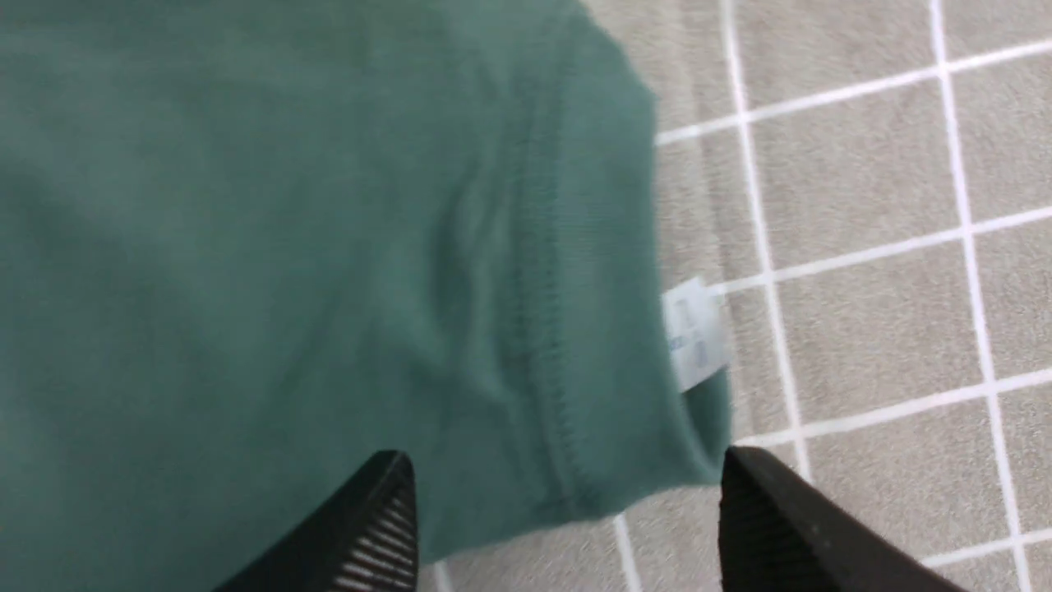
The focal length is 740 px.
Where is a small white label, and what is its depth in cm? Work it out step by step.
Pixel: (694, 334)
Opposite edges: (689, 279), (706, 379)
Size in pixels = sqrt((706 - 689)^2 + (379 - 279)^2) = 101 px
Real size: about 2.5 cm
Distance from the camera = focal length * real size / size in pixels = 740 * 2.5 / 101 = 18.3 cm
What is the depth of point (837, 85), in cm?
18.2
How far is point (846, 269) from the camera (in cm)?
18.5
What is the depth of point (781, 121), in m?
0.18
